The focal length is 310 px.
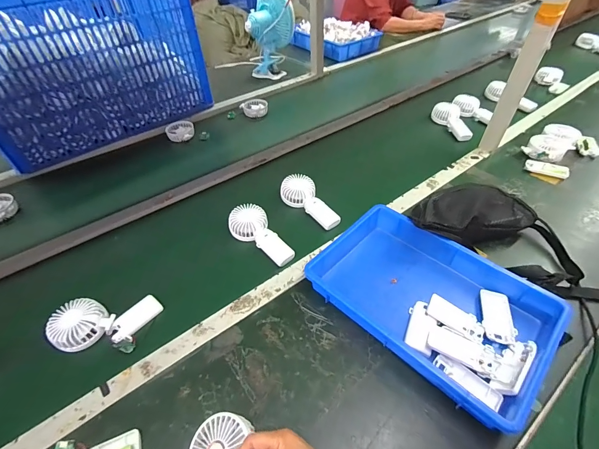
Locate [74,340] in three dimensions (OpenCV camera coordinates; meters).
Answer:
(-0.392, 0.203, 0.536)

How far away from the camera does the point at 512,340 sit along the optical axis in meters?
0.50

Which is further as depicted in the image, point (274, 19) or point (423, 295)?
point (274, 19)

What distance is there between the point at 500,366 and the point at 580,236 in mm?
407

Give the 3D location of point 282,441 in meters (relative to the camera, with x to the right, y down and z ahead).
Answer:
(-0.020, 0.249, 0.352)

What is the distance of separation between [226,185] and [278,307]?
43.0 centimetres

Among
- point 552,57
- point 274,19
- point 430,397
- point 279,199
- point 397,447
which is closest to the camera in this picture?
point 397,447

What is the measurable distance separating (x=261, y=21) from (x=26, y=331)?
4.251ft

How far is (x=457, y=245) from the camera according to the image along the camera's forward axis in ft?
1.93

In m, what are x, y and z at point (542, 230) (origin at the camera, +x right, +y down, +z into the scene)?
(0.515, 0.012, 0.651)

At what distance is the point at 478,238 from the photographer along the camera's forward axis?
65.6 cm

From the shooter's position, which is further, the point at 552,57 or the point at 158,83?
the point at 552,57

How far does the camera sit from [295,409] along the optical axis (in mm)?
458

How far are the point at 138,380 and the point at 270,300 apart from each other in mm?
249

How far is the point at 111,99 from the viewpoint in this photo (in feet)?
3.21

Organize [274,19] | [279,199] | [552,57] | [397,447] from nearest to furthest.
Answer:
[397,447] < [279,199] < [274,19] < [552,57]

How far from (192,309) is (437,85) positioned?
1331 mm

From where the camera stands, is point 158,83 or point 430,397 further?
point 158,83

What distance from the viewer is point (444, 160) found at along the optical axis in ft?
3.23

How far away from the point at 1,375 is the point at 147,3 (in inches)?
39.09

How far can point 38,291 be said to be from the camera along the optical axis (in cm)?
67.2

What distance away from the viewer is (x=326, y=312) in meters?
0.57

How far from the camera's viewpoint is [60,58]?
838 millimetres
